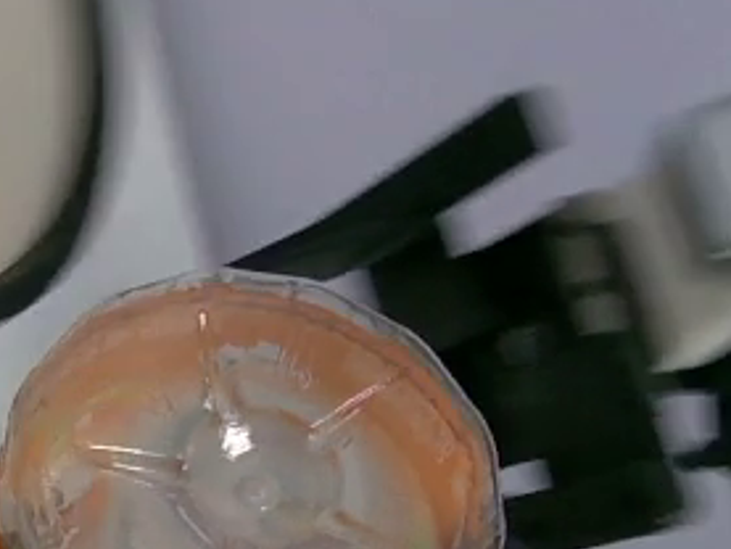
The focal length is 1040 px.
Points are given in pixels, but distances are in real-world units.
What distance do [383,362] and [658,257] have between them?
0.223 metres

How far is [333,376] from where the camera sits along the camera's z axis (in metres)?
0.115

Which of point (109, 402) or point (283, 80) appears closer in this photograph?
point (109, 402)

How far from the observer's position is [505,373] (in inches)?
13.54

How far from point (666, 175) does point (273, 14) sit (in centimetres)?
58.4

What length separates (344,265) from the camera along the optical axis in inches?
13.72

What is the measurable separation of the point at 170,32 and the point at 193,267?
0.647 ft

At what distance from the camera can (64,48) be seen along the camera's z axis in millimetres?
300

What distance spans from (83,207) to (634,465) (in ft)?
0.575

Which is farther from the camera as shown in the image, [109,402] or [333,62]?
[333,62]

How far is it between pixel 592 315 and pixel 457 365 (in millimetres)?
52

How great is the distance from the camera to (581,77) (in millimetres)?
795

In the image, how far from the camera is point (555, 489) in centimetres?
31.5

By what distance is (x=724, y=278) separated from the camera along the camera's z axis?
311mm

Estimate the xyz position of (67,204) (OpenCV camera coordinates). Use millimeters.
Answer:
(-78, -18, 272)

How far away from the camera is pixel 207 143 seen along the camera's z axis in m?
0.890

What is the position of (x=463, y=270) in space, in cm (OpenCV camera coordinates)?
(3.2, -0.1, 35.8)

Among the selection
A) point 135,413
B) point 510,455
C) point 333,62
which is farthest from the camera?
point 333,62

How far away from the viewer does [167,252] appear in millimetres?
780

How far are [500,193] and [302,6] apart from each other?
0.214 metres

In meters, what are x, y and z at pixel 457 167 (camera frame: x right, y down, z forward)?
(0.028, -0.032, 0.333)

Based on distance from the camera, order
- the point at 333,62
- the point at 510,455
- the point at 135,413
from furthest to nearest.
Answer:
1. the point at 333,62
2. the point at 510,455
3. the point at 135,413
